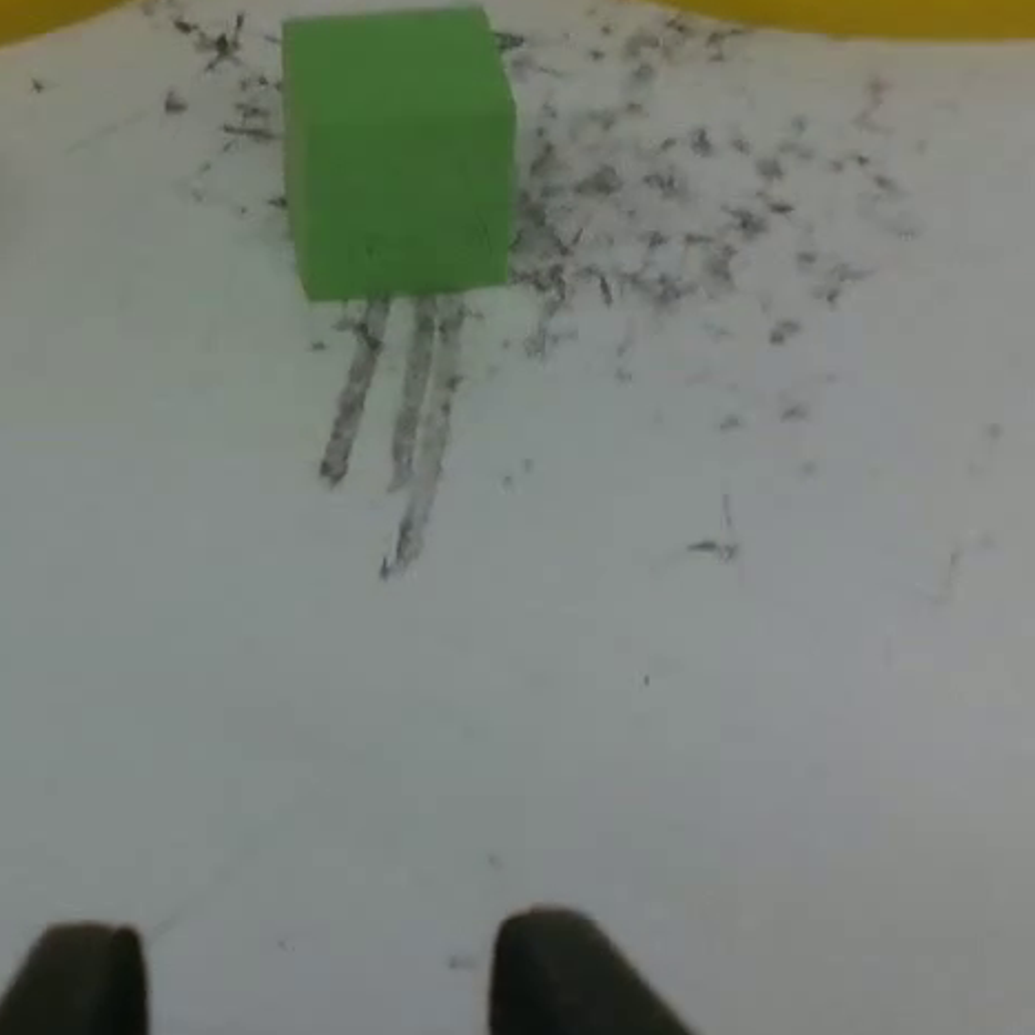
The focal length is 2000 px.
- width of the green cube in m? Reply in plain English.
- Somewhere near 0.037 meters.
